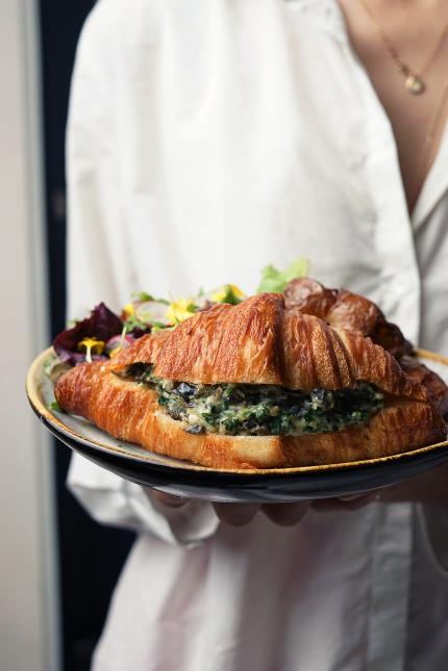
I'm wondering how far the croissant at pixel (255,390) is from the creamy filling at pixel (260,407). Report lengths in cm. It comes to 1.1 centimetres.
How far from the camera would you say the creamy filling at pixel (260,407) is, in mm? 493 millimetres from the camera.
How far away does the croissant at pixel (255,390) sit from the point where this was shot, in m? Close to 0.501 metres.
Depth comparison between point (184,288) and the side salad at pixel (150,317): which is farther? Point (184,288).
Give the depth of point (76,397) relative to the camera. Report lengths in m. The depth is 0.534 metres.
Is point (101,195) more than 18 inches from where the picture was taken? yep
